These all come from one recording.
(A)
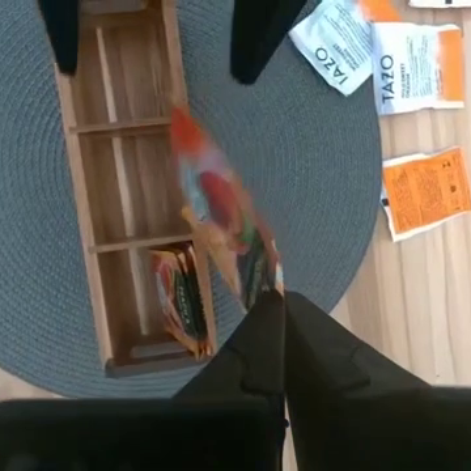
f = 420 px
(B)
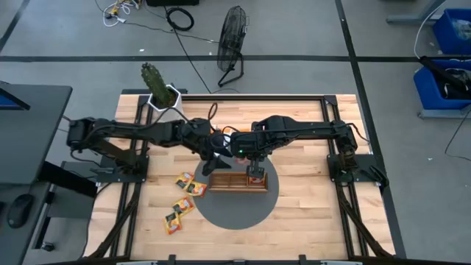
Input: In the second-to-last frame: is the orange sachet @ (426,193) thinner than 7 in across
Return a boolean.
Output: true
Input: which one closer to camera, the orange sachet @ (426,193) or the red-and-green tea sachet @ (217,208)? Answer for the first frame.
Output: The red-and-green tea sachet, it seems.
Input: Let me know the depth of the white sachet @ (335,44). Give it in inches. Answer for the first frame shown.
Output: Roughly 12.6 in from the viewpoint.
